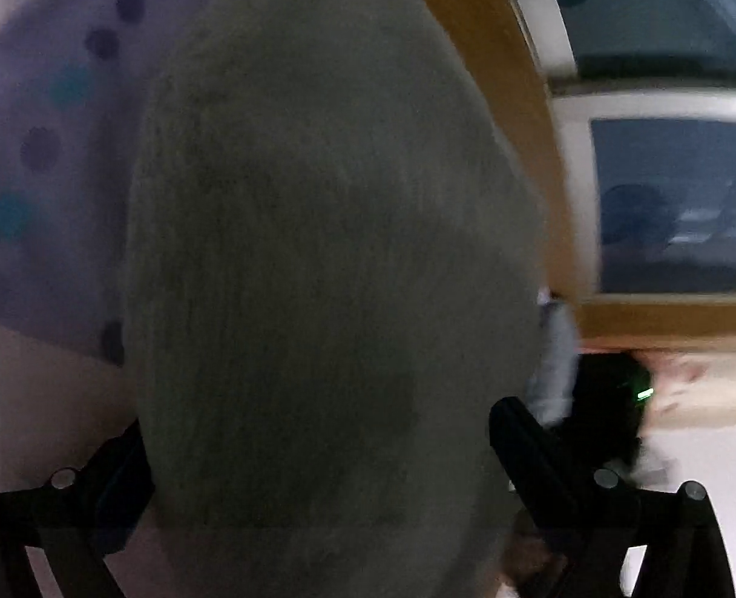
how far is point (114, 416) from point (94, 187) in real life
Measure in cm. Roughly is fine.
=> 6
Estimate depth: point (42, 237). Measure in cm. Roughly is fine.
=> 7
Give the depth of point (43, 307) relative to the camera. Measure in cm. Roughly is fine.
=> 7
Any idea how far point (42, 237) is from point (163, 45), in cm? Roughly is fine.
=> 7
